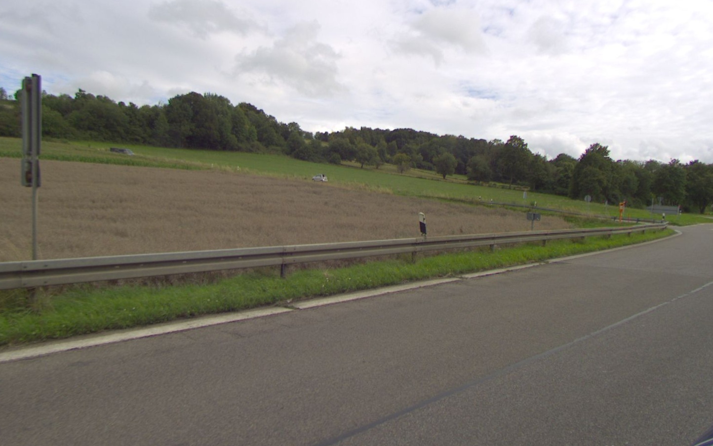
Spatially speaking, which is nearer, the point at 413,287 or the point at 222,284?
the point at 222,284

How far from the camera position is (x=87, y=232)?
19436 millimetres

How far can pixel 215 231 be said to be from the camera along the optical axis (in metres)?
22.2

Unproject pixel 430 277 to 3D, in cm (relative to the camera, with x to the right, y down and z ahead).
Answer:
(152, 110, 1052)

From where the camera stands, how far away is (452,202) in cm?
6386

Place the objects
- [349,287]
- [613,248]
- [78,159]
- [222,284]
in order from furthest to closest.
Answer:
[78,159] > [613,248] > [349,287] > [222,284]

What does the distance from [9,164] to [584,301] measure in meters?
57.5

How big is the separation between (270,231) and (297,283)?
57.9 ft

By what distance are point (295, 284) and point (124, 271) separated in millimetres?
2785

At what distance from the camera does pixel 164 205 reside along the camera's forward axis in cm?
3343

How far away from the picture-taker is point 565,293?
30.2 ft

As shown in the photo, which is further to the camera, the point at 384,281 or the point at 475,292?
the point at 384,281

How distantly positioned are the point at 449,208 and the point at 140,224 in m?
38.6

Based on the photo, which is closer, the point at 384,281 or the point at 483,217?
the point at 384,281

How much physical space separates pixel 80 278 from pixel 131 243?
12.0 m

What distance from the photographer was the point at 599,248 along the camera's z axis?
19946 millimetres

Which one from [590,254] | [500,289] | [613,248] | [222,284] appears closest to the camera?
[222,284]

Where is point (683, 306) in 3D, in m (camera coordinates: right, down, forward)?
(5.18, 1.27, 8.46)

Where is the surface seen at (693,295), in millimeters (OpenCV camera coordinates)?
(6041, 1254, 9575)

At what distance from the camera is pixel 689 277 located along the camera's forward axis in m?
12.1

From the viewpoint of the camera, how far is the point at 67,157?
66.1 m

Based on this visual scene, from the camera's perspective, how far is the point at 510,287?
32.1 feet

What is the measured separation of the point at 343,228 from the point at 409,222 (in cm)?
832
